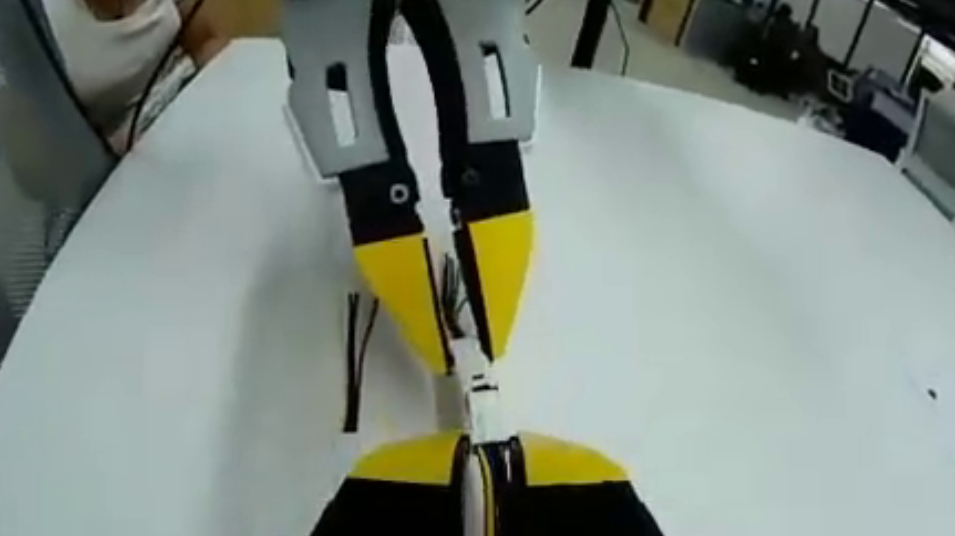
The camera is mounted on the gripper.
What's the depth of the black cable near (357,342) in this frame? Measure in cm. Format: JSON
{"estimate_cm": 19.6}
